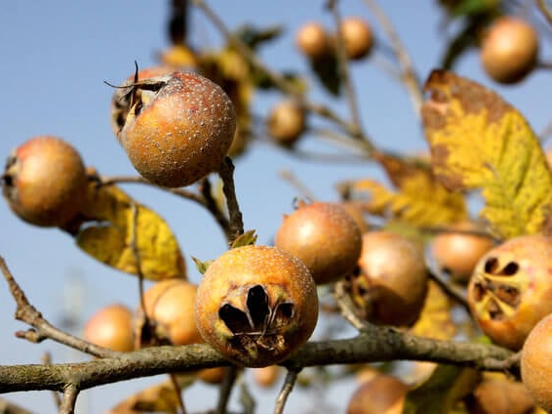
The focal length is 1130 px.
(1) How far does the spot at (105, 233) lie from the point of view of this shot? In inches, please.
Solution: 16.5 in.
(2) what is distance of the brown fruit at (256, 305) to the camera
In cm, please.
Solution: 27.7 cm.
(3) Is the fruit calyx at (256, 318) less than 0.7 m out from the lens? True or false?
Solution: True.
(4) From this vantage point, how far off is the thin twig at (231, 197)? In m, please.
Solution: 0.305 m.
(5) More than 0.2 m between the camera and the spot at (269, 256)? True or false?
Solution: True.
